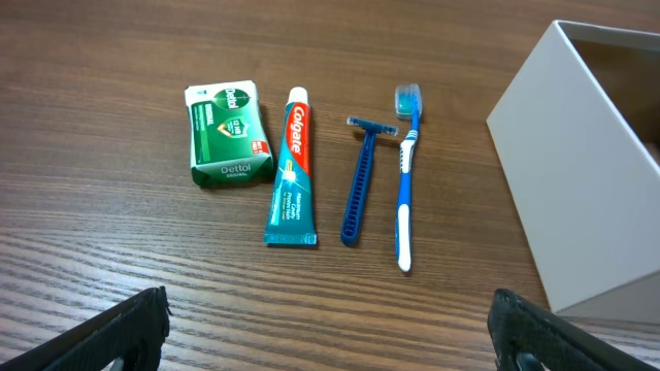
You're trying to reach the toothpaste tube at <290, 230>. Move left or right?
Left.
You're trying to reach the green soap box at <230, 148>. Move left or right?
Left.
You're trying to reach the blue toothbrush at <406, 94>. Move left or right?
Right.
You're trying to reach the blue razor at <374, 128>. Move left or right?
Right.
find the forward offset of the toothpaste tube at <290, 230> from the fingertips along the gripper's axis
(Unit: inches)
About 4.6 inches.
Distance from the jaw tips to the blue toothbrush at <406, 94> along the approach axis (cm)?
About 25.7 centimeters.
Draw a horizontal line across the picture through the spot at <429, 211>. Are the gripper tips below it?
Yes.
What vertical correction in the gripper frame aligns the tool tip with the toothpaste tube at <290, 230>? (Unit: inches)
Down 2.1 inches.
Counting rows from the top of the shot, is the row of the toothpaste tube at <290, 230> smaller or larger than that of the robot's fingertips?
Smaller.
